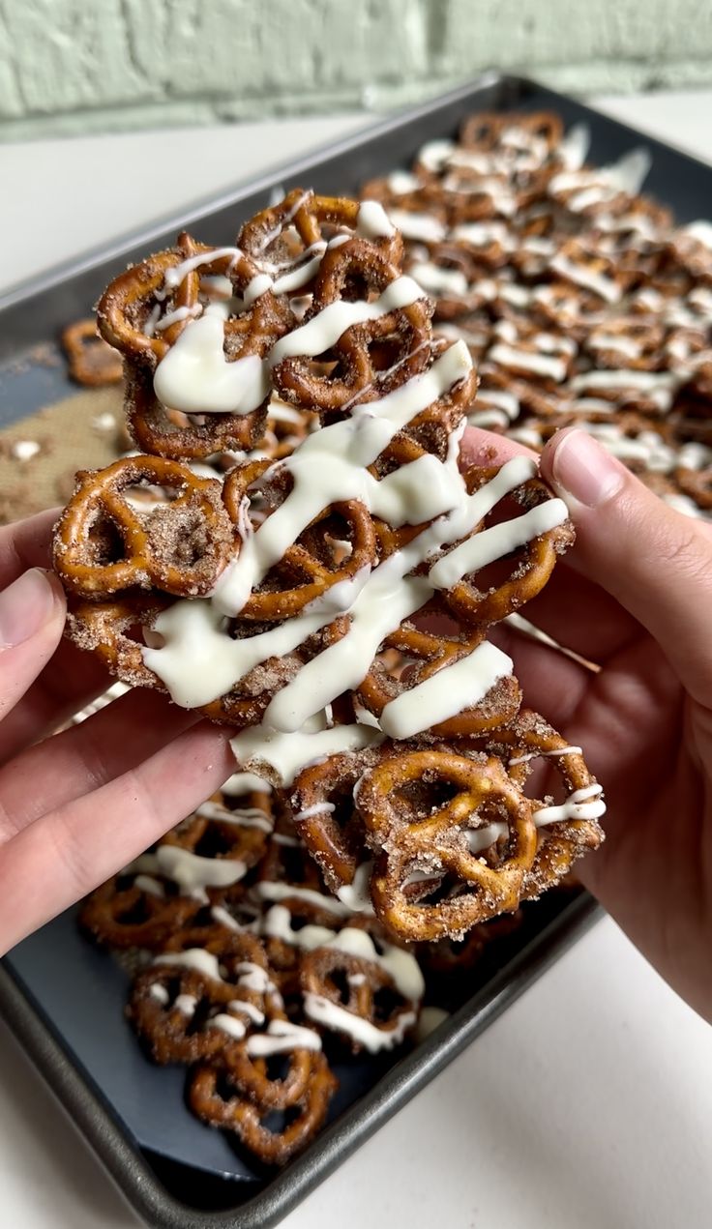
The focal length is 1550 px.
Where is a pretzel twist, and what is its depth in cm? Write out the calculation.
Location: (443, 840)
Endpoints: (430, 749), (458, 934)
Span in pixels = sqrt((458 - 430)**2 + (934 - 749)**2) = 187 px
Physical span ~ 3.8 cm
Depth = focal length * physical span / span in pixels = 1550 * 3.8 / 187 = 31.5 cm
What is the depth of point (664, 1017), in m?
0.401
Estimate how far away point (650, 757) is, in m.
0.383
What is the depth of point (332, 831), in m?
0.326
